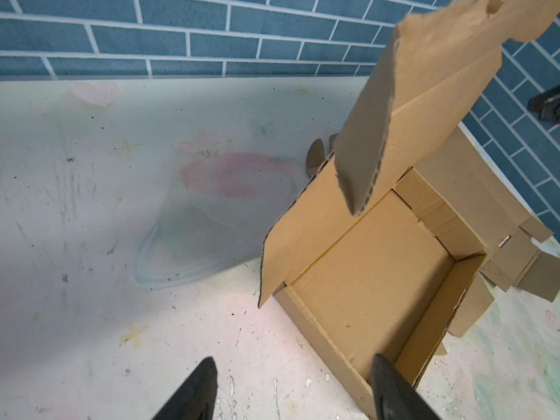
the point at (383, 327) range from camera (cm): 30
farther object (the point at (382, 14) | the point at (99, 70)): point at (382, 14)
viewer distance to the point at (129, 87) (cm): 37
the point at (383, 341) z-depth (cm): 29
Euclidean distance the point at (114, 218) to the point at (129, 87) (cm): 20
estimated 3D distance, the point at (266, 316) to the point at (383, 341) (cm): 16
